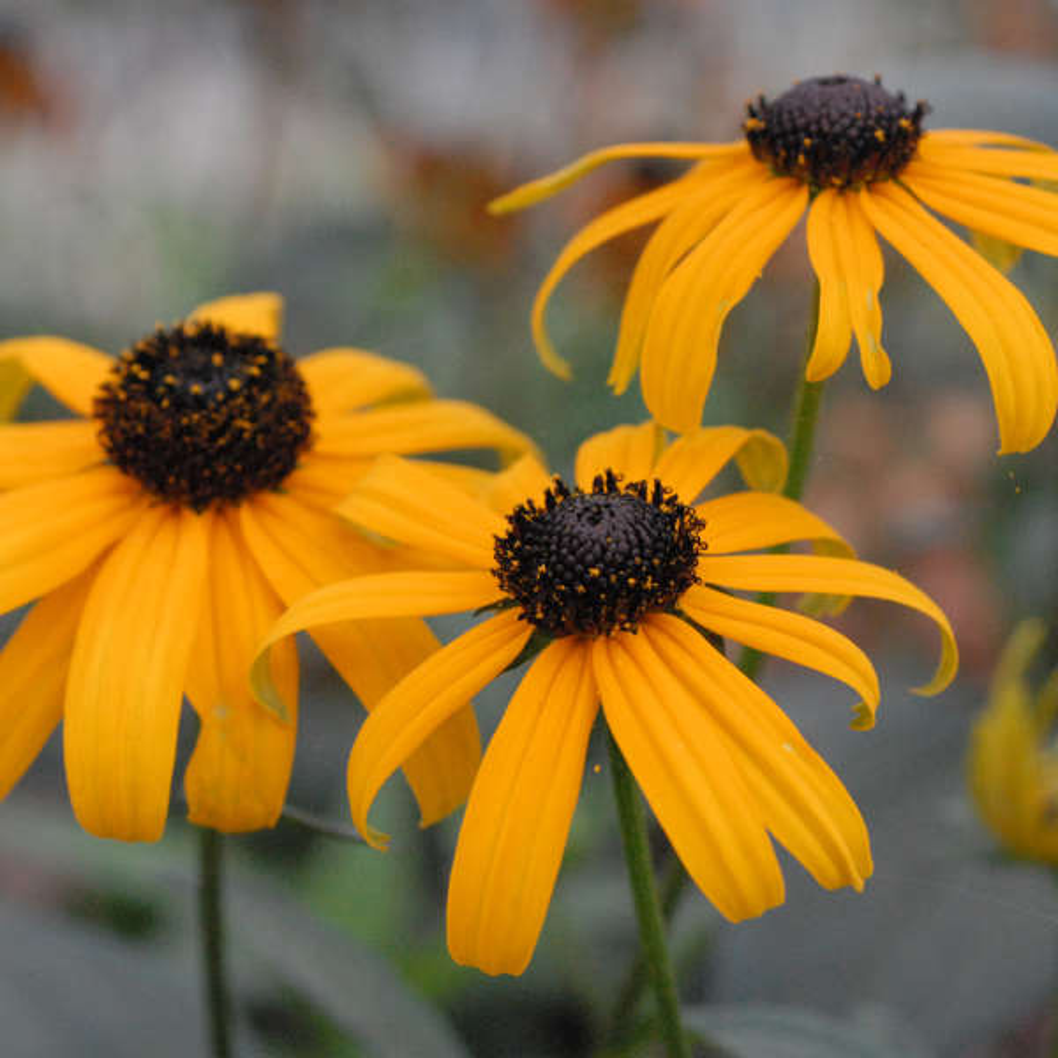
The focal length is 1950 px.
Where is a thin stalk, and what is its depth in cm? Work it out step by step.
Location: (748, 655)
Opposite edges: (621, 1035), (817, 279)
Span in the image = sqrt((817 - 621)**2 + (1035 - 279)**2) = 781 px
True span ~ 6.3 cm
Depth = focal length * true span / span in the image = 1950 * 6.3 / 781 = 15.7 cm
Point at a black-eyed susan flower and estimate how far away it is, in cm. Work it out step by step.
Location: (619, 651)
Opposite edges: (297, 603), (937, 688)
Span in the image = sqrt((937 - 297)**2 + (688 - 603)**2) = 646 px
True span ~ 4.7 cm
Depth = focal length * true span / span in the image = 1950 * 4.7 / 646 = 14.2 cm
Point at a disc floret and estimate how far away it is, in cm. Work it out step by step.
Location: (203, 415)
Opposite edges: (94, 409), (311, 420)
Span in the image = sqrt((311 - 94)**2 + (420 - 409)**2) = 217 px
True span ~ 1.8 cm
Depth = focal length * true span / span in the image = 1950 * 1.8 / 217 = 16.2 cm
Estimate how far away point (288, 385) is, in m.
0.17
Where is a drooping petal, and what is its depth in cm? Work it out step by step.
Location: (360, 642)
Opposite edges: (265, 494), (466, 794)
Span in the image = sqrt((466 - 265)**2 + (794 - 494)**2) = 361 px
True span ~ 2.9 cm
Depth = focal length * true span / span in the image = 1950 * 2.9 / 361 = 15.7 cm
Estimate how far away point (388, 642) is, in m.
0.15
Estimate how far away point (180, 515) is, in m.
0.16
